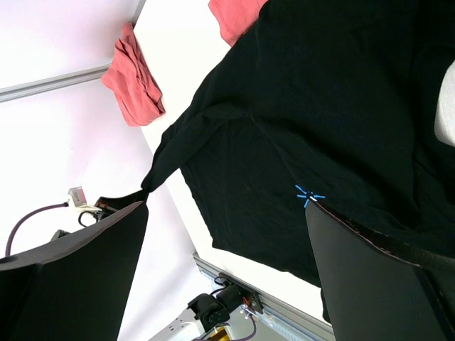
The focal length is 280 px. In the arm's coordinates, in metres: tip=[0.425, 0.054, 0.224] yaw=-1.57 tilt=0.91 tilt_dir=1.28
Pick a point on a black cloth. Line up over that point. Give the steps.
Black cloth: at (316, 108)
Where the gripper would land: (400, 108)
Offset right in the picture ≈ -0.086 m
Offset up in the picture ≈ -0.030 m
Picture right, in the arm's axes = (cos(yaw), sin(yaw)) = (cos(-1.57), sin(-1.57)) = (0.001, -1.000)
Picture up, in the arm's axes = (-sin(yaw), cos(yaw)) = (1.000, 0.001)
Move = offset right × picture right + offset up × picture up = -0.086 × (0.001, -1.000) + (-0.030) × (1.000, 0.001) = (-0.030, 0.086) m
New position = tip + move = (0.425, 0.054) + (-0.030, 0.086) = (0.395, 0.140) m
Distance to move = √((-0.030)² + 0.086²) = 0.091 m
Already lined up (within 0.02 m)? 0.091 ≥ 0.02, so no
